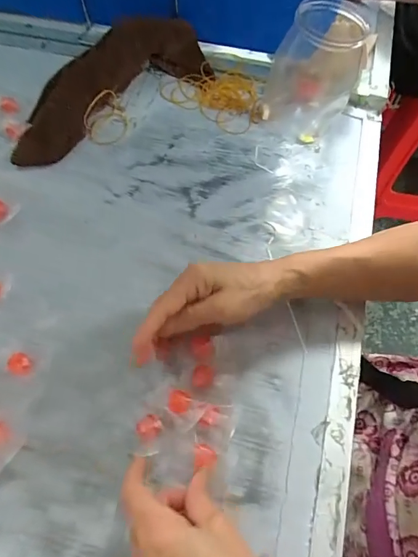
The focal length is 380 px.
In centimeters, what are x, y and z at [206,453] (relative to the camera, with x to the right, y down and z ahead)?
(-0.2, 14.7, 32.2)

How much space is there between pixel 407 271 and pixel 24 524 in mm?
391

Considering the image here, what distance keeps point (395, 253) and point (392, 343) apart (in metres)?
0.767

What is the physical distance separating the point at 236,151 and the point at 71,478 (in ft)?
1.305

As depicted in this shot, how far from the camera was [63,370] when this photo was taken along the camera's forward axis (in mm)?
365

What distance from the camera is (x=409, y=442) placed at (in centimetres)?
33.7

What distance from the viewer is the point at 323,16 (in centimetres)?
44.5

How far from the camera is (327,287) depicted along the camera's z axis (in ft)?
1.171

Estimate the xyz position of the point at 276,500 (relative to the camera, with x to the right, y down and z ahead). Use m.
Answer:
(0.056, 0.184, 0.318)

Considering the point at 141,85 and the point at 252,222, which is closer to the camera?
the point at 252,222

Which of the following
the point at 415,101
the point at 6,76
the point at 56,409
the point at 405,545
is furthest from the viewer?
the point at 415,101

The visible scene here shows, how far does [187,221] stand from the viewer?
0.442 meters

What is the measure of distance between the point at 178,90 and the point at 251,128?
0.379ft

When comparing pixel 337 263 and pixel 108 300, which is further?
pixel 108 300

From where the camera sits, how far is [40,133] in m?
0.488

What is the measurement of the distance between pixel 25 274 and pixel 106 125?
230 mm

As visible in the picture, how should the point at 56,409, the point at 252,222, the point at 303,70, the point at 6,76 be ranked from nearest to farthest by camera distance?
the point at 56,409 → the point at 252,222 → the point at 303,70 → the point at 6,76

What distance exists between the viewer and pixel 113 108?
51.9 centimetres

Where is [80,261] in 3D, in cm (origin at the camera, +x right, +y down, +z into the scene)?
(-14.3, -1.9, 42.5)

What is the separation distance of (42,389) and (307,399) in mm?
246

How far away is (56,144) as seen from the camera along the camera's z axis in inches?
19.42

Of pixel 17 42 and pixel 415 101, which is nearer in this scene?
pixel 17 42

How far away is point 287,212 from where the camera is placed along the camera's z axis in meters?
0.451
